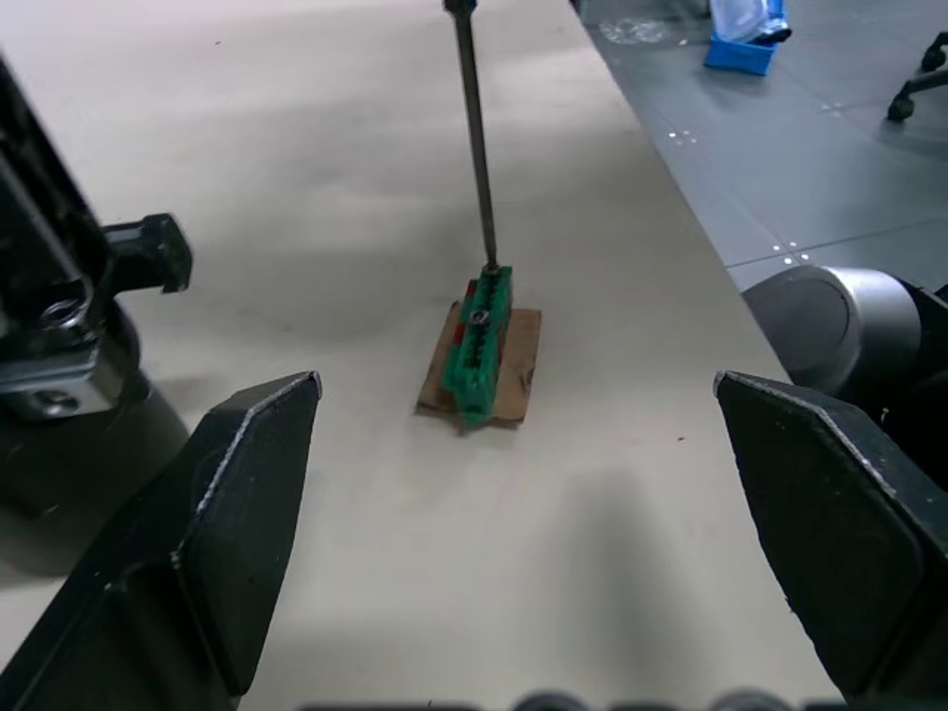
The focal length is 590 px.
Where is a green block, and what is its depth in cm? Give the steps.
Location: (471, 366)
Endpoints: (456, 338), (502, 347)
Span in the image = √((502 - 456)² + (347 - 338)²) = 47 px
Actual span ≈ 1.2 cm
Depth = focal length · actual span / span in the image = 590 · 1.2 / 47 = 15.1 cm
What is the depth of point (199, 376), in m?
0.159
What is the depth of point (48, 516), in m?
0.109
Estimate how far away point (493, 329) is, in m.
0.147
